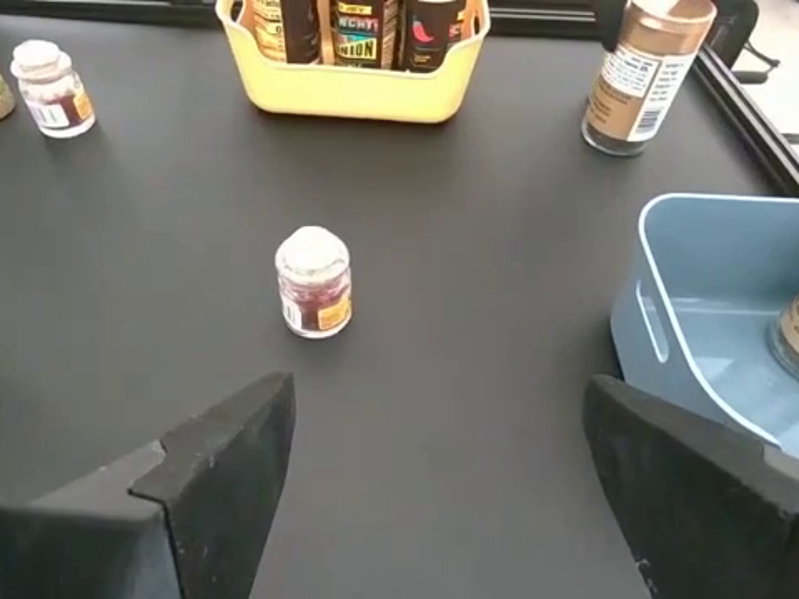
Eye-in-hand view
> In this wrist-cam shot, is the tan-topped jar near (x=641, y=77) on the left or the right side of the fingers?
Right.
> Must the end effector translate rightward to align with the blue bin near (x=733, y=252)? (Y/N)
Y.
> I'm teleoperating. How do I nudge the gripper in its own frame to get to the yellow bin near (x=322, y=90)?
68 mm left, then 62 mm up, then 355 mm forward.
> How far away along the pointing direction is the tan-topped jar near (x=641, y=77) from the gripper fingertips?
334 mm.
> Along the approach axis only, how far from the fingertips to the blue bin near (x=733, y=252)?
213 mm.
